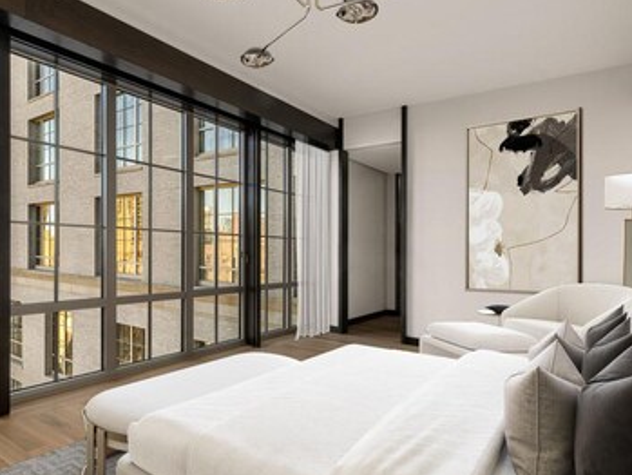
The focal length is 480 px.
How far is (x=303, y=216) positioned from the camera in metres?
5.91

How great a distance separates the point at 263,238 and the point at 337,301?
1.46 meters

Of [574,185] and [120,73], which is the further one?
[574,185]

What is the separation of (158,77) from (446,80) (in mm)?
2904

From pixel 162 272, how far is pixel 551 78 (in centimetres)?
422

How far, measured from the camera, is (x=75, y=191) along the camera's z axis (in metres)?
3.44

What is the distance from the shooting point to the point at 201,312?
15.5ft

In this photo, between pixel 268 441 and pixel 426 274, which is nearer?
pixel 268 441

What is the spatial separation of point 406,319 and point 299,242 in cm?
156

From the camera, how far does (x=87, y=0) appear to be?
311cm

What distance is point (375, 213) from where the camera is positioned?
317 inches

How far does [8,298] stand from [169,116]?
230 centimetres

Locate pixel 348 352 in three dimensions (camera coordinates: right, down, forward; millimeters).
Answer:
(151, 623, 2608)

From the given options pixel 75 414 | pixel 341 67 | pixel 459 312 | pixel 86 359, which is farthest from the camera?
pixel 459 312

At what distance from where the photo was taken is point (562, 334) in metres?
2.16

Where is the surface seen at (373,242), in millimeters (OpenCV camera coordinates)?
(840, 93, 7944)

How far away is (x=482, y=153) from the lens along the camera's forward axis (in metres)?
5.51

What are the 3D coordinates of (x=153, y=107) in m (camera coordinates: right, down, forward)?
(-1.50, -1.17, 4.18)

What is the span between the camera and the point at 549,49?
179 inches

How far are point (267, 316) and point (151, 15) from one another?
136 inches

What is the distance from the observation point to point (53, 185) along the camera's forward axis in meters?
3.27

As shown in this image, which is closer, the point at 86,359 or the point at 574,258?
the point at 86,359

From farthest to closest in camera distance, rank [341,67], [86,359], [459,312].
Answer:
1. [459,312]
2. [341,67]
3. [86,359]
